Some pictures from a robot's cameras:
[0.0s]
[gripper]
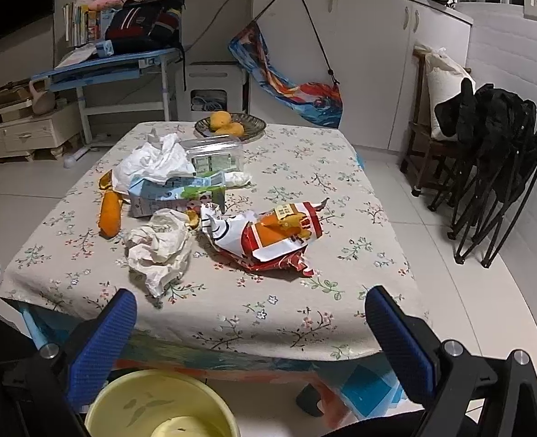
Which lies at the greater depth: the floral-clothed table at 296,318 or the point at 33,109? The point at 33,109.
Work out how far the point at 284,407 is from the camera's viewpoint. About 511 millimetres.
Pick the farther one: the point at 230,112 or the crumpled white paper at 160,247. The point at 230,112.
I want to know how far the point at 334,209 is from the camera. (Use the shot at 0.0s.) About 378 millimetres.
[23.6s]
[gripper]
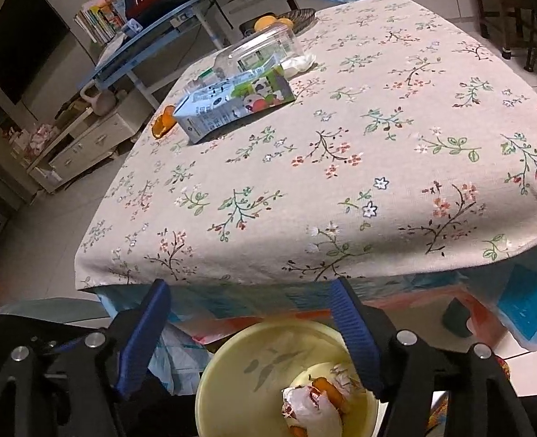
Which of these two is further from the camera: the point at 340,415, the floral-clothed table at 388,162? The point at 340,415.
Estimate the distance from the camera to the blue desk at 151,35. About 951 millimetres.
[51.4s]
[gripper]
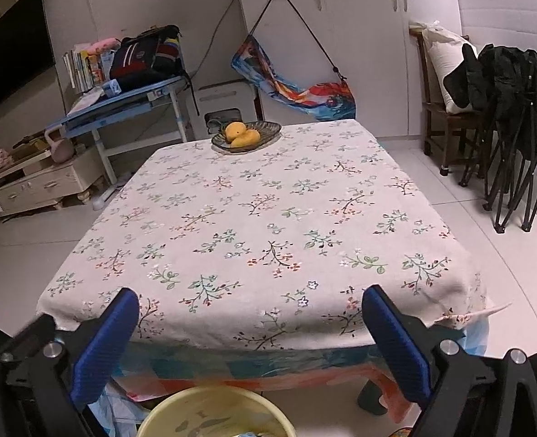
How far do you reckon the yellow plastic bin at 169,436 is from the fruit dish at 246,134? About 560 millimetres.
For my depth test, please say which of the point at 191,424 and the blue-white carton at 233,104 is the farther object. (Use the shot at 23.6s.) The point at 191,424.
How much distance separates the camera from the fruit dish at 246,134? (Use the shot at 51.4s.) About 537 millimetres.
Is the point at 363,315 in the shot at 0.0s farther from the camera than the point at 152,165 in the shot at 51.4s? No.
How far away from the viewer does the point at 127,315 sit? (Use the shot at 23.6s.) About 84 millimetres.
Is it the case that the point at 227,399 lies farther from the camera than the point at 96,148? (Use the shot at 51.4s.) No.
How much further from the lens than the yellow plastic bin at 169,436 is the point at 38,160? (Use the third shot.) About 1102 millimetres.
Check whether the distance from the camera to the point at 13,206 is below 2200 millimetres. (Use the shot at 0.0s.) Yes.
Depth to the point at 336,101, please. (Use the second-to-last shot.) About 231 millimetres.
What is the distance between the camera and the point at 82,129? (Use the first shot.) About 1479 millimetres.
